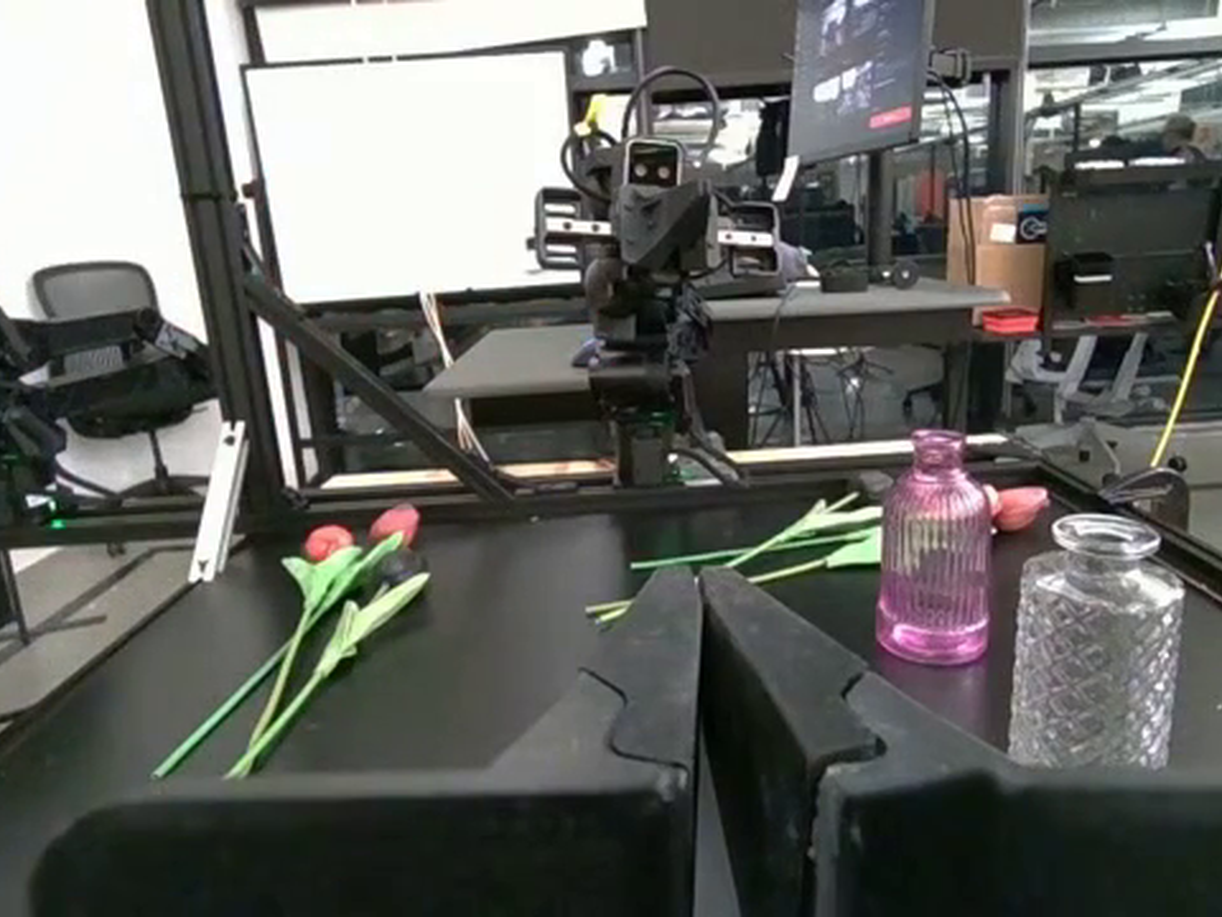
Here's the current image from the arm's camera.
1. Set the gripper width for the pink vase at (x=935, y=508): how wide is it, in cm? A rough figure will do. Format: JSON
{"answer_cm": 6}
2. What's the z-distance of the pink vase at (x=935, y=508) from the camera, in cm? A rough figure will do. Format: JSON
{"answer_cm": 45}
